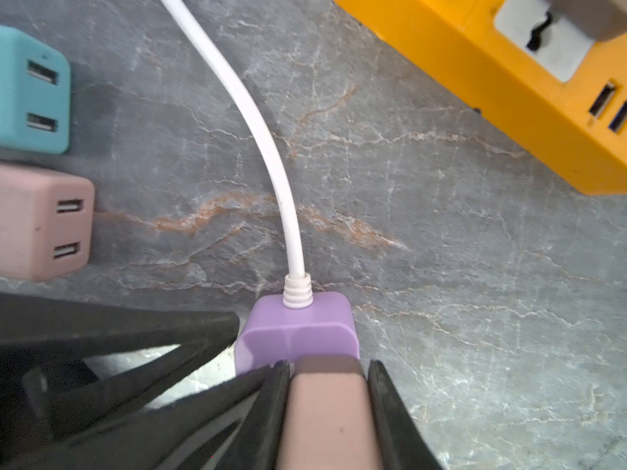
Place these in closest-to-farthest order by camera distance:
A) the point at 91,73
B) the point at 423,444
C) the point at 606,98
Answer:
the point at 423,444
the point at 606,98
the point at 91,73

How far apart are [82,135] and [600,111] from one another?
21.3 centimetres

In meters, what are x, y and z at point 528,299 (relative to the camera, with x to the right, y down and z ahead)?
(0.110, 0.031, 0.131)

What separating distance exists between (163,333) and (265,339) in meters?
0.034

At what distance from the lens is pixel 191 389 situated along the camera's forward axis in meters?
0.141

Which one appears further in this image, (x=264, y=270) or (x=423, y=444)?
(x=264, y=270)

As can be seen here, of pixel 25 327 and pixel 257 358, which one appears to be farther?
pixel 257 358

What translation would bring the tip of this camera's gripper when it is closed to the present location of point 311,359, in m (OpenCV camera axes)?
(-0.004, -0.005, 0.002)

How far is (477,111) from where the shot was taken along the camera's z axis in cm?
11.8

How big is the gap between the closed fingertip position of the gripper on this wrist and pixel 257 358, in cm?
2.6

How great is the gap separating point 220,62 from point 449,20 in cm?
9.1

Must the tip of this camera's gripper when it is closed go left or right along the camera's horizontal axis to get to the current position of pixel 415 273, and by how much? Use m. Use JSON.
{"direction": "right", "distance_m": 0.047}

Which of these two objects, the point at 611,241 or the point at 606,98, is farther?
the point at 611,241

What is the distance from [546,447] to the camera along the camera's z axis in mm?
143

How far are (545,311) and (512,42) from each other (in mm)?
120

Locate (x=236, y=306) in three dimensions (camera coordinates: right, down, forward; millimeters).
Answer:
(-38, 33, 134)

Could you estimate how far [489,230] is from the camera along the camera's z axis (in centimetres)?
12.6

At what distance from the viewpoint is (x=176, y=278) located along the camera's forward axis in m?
0.133

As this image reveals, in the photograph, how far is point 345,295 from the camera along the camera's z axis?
0.434ft

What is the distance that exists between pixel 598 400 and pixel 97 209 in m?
0.273

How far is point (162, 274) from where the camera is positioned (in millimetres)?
133

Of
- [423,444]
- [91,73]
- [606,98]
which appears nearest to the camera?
[423,444]

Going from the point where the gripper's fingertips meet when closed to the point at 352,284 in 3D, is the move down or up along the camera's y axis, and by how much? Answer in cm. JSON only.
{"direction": "up", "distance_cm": 2.5}

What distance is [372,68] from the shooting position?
0.383 feet

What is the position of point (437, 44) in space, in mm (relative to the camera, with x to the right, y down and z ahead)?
(48, -69, 98)

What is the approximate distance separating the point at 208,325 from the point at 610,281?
19.4cm

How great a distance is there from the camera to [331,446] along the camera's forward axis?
6.6cm
